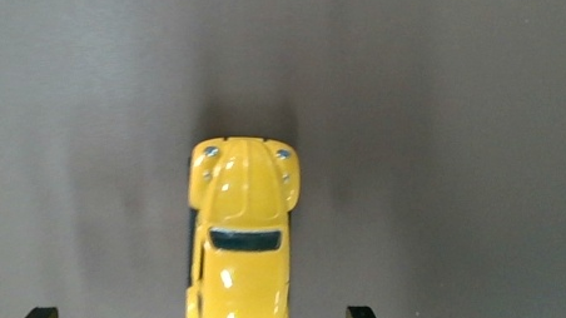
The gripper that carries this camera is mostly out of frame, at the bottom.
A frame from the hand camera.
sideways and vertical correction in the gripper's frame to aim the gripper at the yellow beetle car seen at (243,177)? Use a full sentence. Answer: The alignment correction needed for the yellow beetle car seen at (243,177) in the gripper frame is 1.4cm right and 4.1cm up.
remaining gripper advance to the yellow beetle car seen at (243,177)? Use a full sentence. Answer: The forward offset of the yellow beetle car seen at (243,177) from the gripper's fingertips along the tool axis is 3.7cm.
